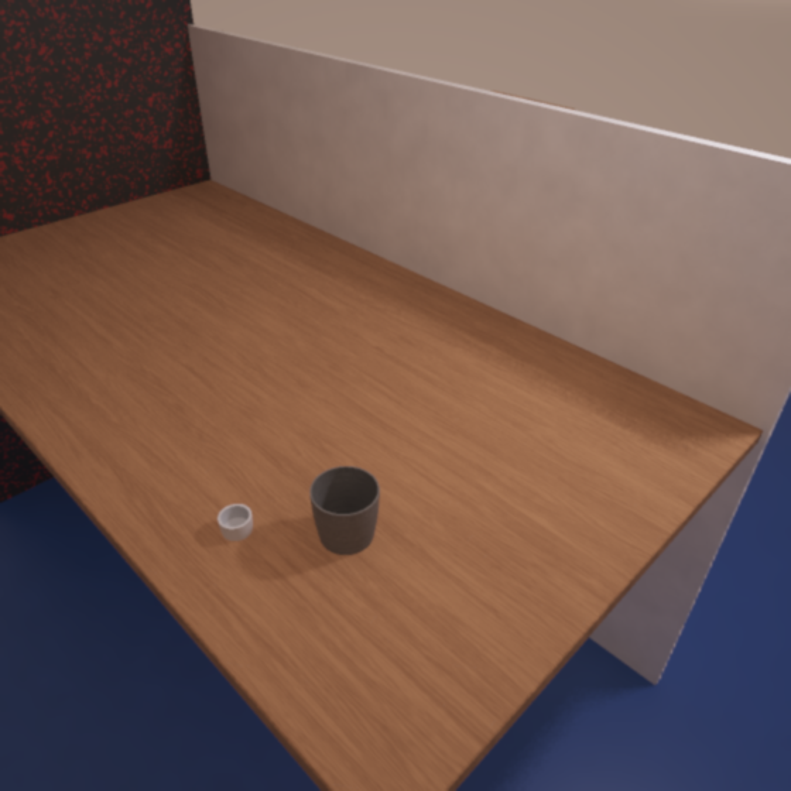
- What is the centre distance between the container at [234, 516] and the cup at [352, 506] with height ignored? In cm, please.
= 15.6
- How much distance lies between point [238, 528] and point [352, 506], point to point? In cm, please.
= 16.3
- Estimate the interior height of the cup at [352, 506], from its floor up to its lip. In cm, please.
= 8.5
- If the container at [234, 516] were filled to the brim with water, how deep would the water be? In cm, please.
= 2.3
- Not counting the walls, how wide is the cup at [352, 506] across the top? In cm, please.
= 8.9
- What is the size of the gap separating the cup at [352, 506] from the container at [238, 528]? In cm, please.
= 8.9
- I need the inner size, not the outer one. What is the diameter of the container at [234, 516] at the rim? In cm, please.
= 4.0
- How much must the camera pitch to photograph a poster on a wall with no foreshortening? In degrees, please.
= 37
